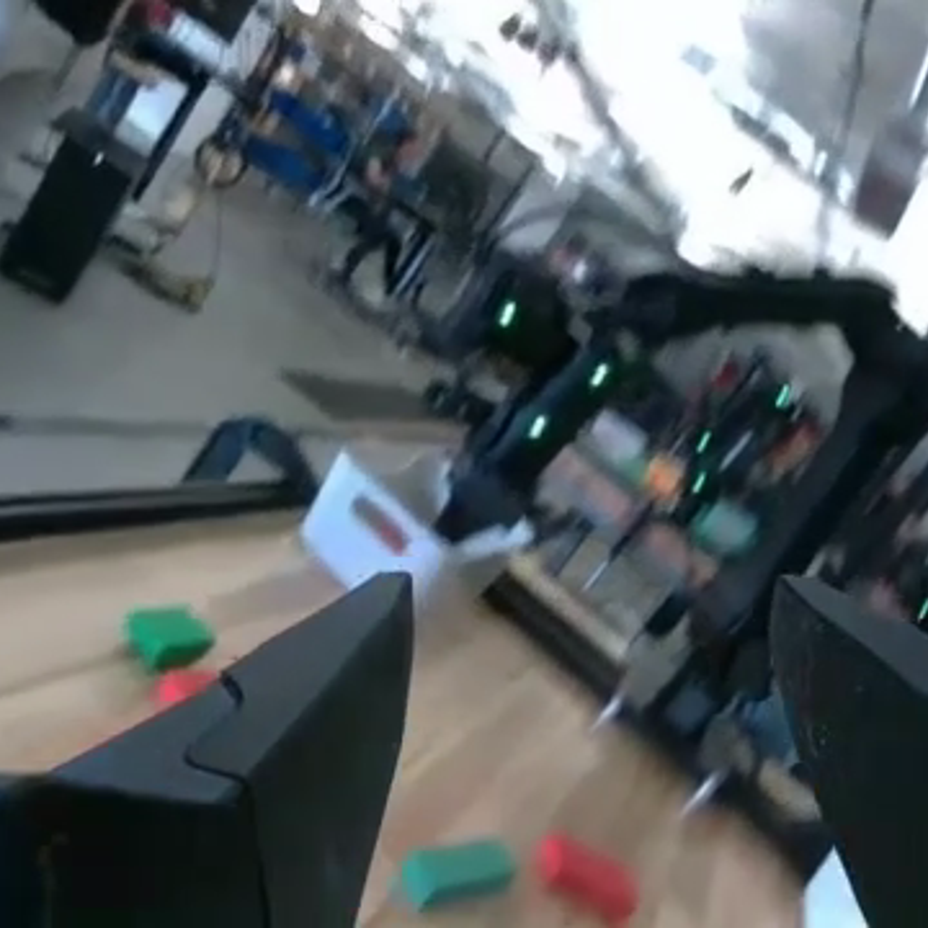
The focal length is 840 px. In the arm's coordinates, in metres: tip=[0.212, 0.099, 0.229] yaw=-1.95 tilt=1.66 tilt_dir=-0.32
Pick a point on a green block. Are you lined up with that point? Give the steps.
Green block: pixel (465, 872)
Spot straight below the gripper: below the image
Gap right in the image: about 0.110 m
Gap up in the image: about 0.271 m
Image right, in the arm's axes = (cos(yaw), sin(yaw)) = (cos(-1.95), sin(-1.95)) = (-0.370, -0.929)
Image up, in the arm's axes = (-sin(yaw), cos(yaw)) = (0.929, -0.370)
Move = gap right * image right + gap up * image up = 0.110 * (-0.370, -0.929) + 0.271 * (0.929, -0.370) = (0.211, -0.202) m
New position = tip + move = (0.212, 0.099) + (0.211, -0.202) = (0.423, -0.103) m
Distance to move = sqrt(0.211^2 + (-0.202)^2) = 0.292 m
Lined up (within 0.02 m)? 0.292 >= 0.02, so no
